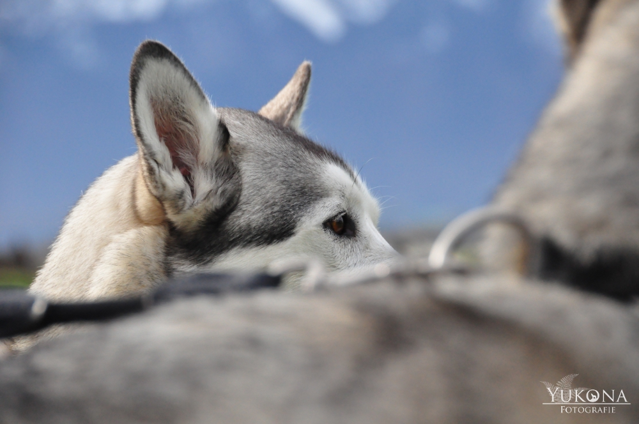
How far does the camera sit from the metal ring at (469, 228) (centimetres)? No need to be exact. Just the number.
35
